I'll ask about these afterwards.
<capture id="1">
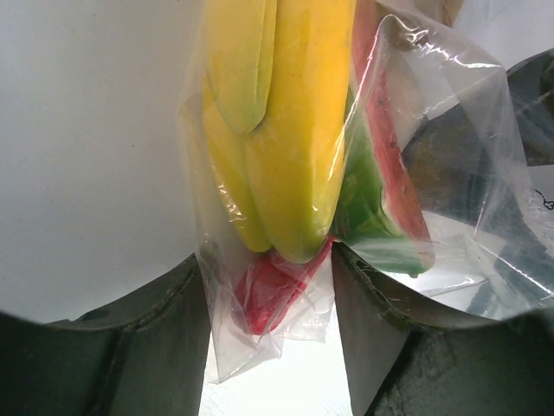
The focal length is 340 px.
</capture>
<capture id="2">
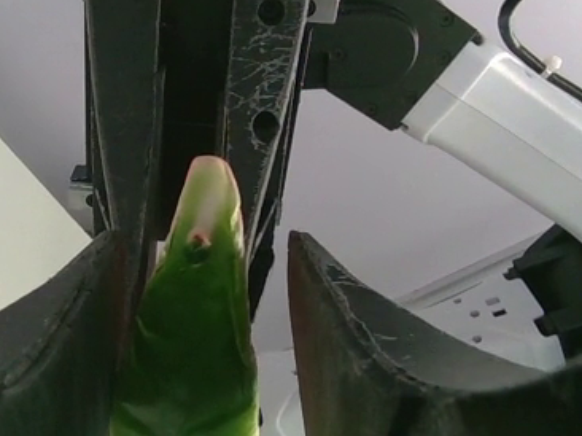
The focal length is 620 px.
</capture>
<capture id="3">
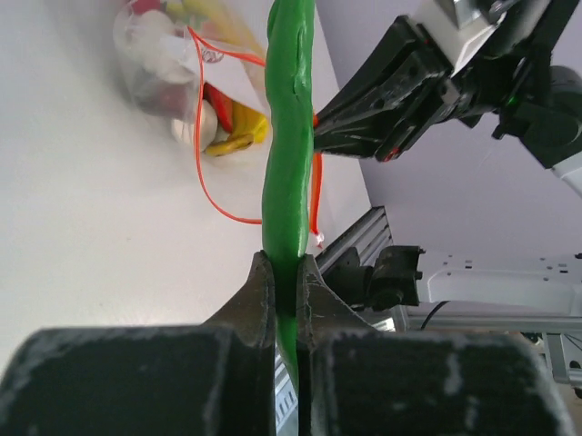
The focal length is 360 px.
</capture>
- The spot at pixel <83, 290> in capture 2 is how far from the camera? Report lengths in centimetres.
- about 10.2 centimeters
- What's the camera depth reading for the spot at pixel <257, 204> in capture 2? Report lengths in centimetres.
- about 17.1 centimeters
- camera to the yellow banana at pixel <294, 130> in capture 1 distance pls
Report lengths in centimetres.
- about 10.4 centimeters
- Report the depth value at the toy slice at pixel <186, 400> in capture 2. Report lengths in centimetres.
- about 12.5 centimeters
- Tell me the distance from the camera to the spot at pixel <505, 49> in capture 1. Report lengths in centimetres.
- about 29.5 centimeters
